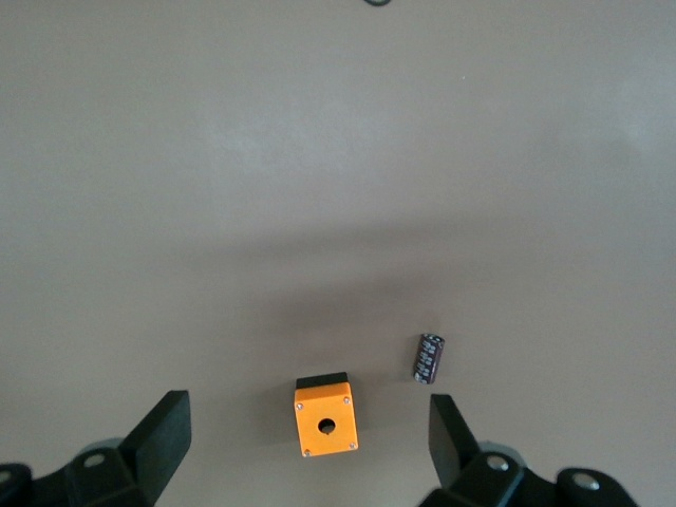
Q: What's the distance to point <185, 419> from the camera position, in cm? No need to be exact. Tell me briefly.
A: The estimated depth of point <185, 419> from the camera is 15 cm.
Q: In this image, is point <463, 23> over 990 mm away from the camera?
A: no
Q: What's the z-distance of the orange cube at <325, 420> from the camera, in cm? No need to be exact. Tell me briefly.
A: Measured from the camera, the orange cube at <325, 420> is 54 cm away.
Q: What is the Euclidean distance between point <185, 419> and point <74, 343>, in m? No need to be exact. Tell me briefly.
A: A string stretched from point <185, 419> to point <74, 343> would measure 0.49 m.
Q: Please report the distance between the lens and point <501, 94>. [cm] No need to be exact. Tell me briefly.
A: In camera coordinates, point <501, 94> has a depth of 52 cm.
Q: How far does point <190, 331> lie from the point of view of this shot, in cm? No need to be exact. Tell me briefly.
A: The distance between the lens and point <190, 331> is 54 cm.
